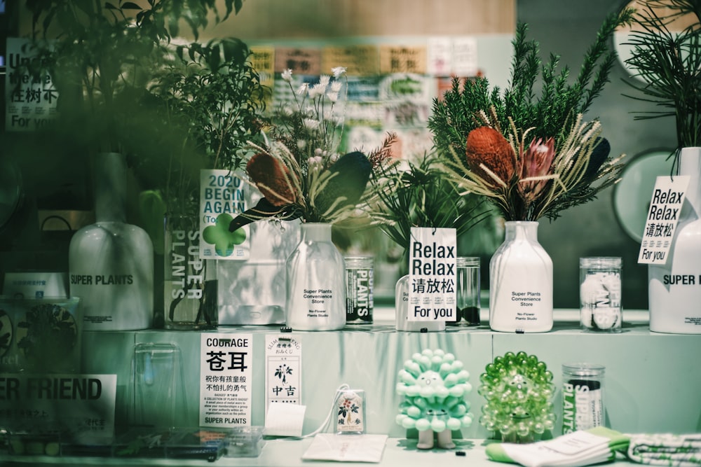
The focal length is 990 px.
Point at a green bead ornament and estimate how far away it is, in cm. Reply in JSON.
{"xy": [434, 397], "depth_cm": 161.0}
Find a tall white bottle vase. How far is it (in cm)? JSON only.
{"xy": [112, 258], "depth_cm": 171.9}
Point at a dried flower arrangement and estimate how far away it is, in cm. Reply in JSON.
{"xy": [531, 133], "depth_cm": 173.4}
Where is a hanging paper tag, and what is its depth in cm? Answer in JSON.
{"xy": [226, 379], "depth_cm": 172.3}
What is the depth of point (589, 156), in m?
1.694
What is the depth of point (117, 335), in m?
1.732
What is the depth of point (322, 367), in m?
1.714
